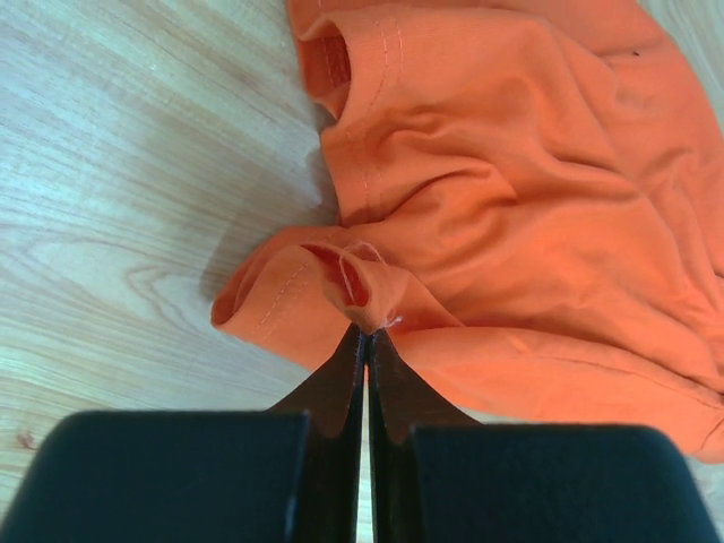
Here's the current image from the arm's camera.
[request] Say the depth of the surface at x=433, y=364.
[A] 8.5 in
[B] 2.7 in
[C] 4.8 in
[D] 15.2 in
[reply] [A]
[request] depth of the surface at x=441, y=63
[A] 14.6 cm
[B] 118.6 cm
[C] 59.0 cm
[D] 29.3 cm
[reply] [A]
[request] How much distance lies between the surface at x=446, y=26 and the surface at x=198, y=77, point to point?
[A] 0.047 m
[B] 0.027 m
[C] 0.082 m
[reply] [C]
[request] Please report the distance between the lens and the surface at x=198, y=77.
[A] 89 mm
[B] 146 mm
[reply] [B]
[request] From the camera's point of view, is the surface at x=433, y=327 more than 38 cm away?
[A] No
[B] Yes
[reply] [A]
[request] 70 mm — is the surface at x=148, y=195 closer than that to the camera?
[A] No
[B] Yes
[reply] [A]
